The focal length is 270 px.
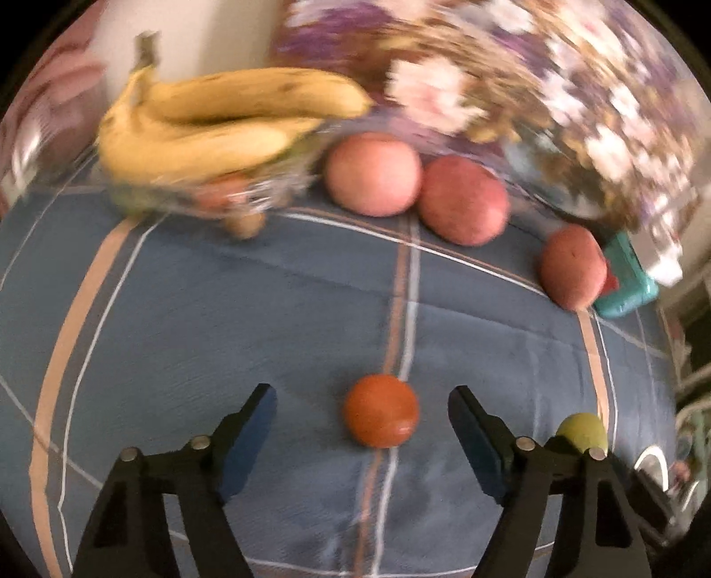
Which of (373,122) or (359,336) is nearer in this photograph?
(359,336)

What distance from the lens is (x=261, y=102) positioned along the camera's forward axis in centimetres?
12.7

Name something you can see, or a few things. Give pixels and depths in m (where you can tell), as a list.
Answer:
- small orange fruit (381, 410): 0.117 m
- glass bowl (249, 191)

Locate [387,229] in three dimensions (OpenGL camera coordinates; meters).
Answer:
(0.022, 0.064, -0.204)

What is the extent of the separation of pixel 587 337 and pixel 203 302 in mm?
337

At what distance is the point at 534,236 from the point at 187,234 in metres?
0.35

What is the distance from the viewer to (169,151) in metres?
0.12

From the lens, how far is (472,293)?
0.633ft

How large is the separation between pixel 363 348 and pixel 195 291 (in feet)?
0.36

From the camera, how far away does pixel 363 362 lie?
15.2cm

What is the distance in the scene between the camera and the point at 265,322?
0.15 metres

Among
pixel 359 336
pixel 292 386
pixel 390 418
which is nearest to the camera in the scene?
pixel 390 418

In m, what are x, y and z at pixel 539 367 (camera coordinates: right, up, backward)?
(0.140, -0.043, -0.177)

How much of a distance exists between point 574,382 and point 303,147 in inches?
11.08

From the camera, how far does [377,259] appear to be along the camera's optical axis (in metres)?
0.19

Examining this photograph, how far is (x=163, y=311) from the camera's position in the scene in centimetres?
13.7

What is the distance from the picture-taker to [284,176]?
0.459 ft

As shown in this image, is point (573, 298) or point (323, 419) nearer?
point (323, 419)
